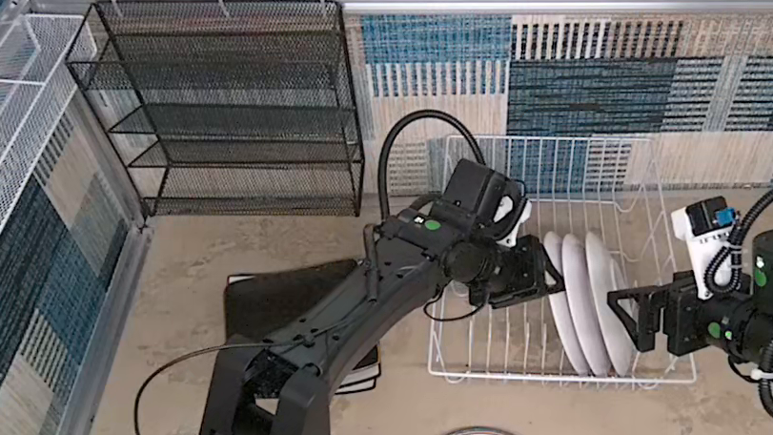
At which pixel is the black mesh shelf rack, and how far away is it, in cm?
(211, 106), 111.2 cm
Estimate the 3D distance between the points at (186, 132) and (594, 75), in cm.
64.5
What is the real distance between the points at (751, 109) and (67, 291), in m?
1.082
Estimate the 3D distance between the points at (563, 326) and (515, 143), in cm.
40.1
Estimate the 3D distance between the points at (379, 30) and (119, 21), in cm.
34.3
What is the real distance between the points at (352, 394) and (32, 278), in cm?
45.6
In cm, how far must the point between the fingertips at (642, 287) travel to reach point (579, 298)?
11.6
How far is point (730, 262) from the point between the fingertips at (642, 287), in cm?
12.7
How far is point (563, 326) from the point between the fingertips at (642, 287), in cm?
12.9
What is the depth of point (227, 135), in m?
1.153
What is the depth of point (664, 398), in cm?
98.2
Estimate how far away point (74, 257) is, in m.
1.082
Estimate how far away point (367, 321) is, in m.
0.610
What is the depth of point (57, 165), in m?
1.040
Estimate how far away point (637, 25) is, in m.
1.028
